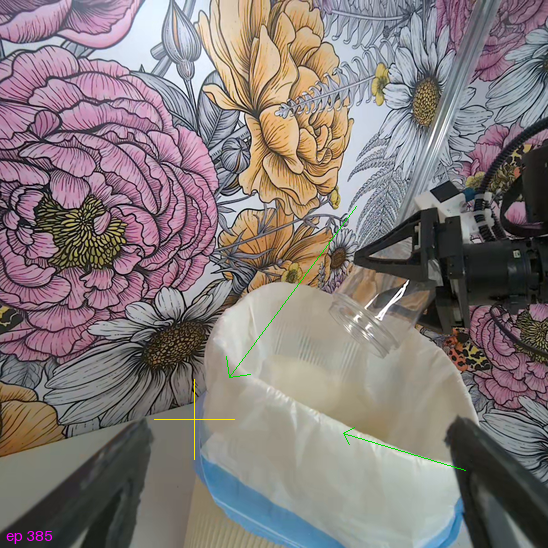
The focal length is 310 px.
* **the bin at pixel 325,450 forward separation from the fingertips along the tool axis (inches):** 3
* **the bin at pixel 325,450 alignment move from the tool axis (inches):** right 1 and down 4
